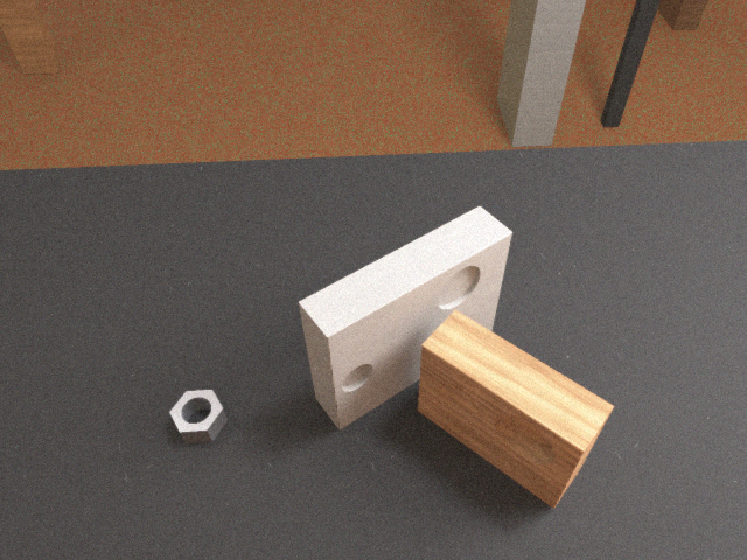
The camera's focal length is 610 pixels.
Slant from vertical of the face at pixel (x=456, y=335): 90 degrees
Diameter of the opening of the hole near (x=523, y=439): 4 cm
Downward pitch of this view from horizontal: 48 degrees
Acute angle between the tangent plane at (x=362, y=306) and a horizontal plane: 0 degrees
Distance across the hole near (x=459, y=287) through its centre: 4 cm
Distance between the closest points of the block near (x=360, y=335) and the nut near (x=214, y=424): 6 cm
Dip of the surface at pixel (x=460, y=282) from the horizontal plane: 90 degrees
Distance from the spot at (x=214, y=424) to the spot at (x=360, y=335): 13 cm
